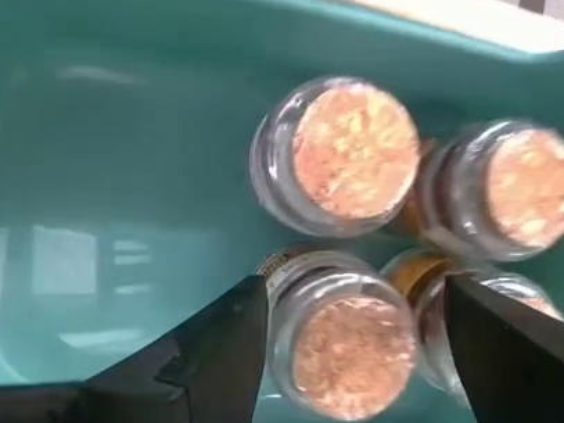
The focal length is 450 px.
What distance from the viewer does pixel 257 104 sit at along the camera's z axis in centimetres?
16.1

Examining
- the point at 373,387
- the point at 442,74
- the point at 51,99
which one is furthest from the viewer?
the point at 51,99

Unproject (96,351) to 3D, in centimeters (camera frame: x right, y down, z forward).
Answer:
(-6.3, 4.8, 15.8)

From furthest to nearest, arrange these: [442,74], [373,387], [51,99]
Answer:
[51,99] > [442,74] > [373,387]

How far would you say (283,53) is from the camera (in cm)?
13.5

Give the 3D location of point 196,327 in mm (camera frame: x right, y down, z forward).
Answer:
(-14, 20, 77)

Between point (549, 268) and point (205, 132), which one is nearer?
point (549, 268)

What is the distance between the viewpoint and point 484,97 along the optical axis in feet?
0.455

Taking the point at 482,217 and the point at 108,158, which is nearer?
the point at 482,217

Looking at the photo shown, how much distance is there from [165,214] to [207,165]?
22 millimetres

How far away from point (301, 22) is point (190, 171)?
0.066 m

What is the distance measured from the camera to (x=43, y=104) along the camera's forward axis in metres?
0.152

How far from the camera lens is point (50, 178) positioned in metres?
0.153

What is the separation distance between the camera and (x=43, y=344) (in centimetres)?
15.5

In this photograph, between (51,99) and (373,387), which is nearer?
(373,387)

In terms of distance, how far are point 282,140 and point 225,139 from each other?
5.8 centimetres

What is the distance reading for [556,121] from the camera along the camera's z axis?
130 mm

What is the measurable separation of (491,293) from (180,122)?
114 millimetres

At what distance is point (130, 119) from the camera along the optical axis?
6.13 inches

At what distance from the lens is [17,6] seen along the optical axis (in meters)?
0.128

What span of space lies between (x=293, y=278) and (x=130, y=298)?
0.067m

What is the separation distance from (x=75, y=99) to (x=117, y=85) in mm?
14

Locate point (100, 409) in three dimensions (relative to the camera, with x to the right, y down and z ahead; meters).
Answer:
(-0.016, 0.017, 0.040)
